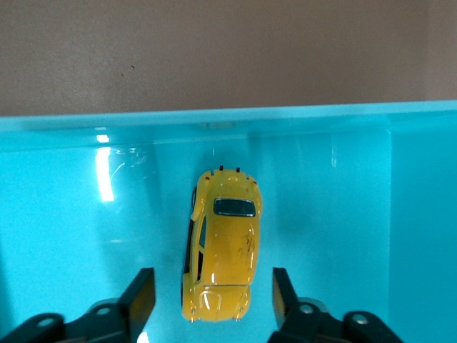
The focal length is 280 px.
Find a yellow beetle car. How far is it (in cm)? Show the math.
Pixel: (224, 228)
Endpoints: (213, 320), (231, 170)
Size in pixels = √((231 - 213)² + (320 - 170)²) = 151 px
Physical size ≈ 9.9 cm
Distance from the camera = focal length × physical size / size in pixels = 280 × 9.9 / 151 = 18.4 cm
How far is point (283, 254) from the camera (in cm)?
22.0
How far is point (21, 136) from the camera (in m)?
0.101
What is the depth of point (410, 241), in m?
0.228
